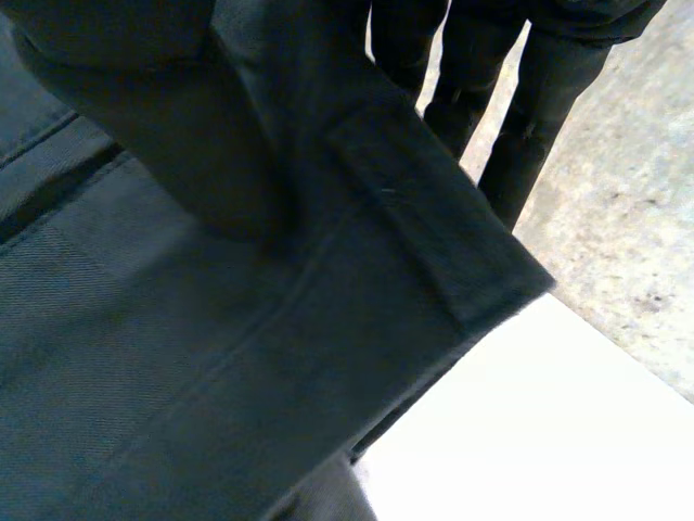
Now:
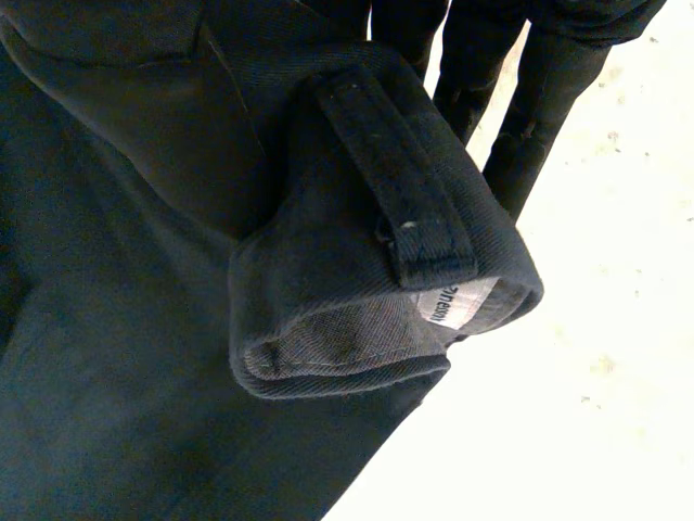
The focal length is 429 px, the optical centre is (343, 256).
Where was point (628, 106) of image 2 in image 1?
out of view
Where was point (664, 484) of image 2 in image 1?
out of view
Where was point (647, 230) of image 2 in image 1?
out of view
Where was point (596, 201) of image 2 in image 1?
out of view
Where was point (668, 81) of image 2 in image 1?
out of view
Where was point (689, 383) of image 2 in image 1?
out of view
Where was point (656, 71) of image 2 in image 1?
out of view
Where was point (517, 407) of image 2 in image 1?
out of view
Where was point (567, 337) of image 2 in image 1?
out of view
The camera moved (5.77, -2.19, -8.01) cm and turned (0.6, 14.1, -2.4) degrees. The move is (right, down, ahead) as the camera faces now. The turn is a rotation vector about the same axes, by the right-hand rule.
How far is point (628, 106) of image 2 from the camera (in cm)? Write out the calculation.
Match in image 1: out of view, so can't triangulate
Depth ≈ 55.2 cm
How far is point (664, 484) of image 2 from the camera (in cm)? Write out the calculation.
Match in image 1: out of view, so can't triangulate
Depth ≈ 54.7 cm
